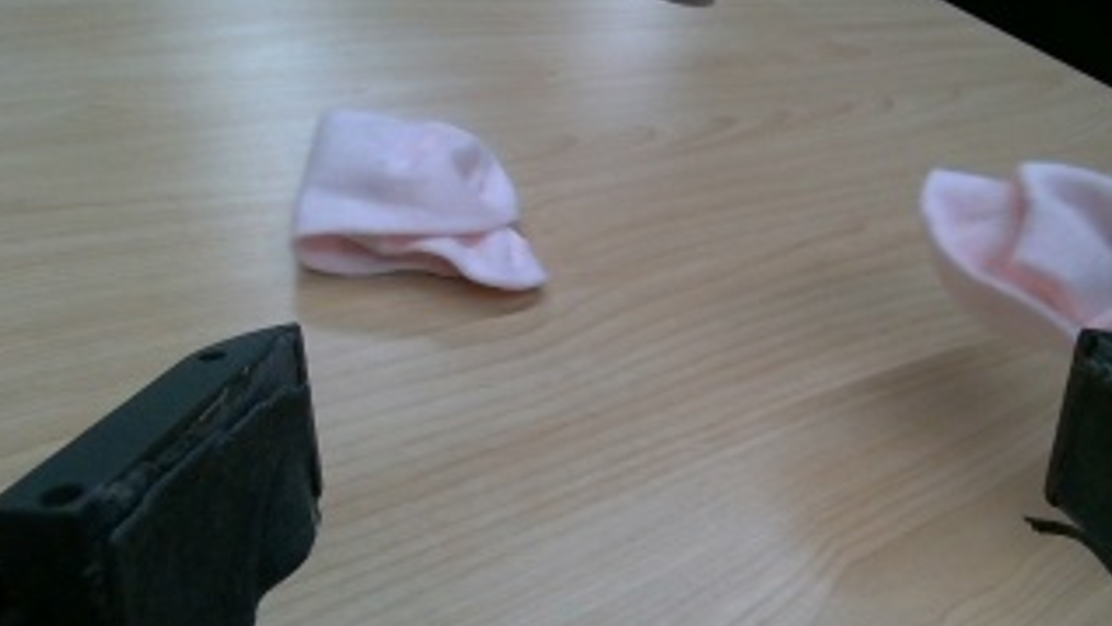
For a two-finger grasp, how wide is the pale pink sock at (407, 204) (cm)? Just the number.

6.9

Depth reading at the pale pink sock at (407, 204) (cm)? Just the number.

23.7

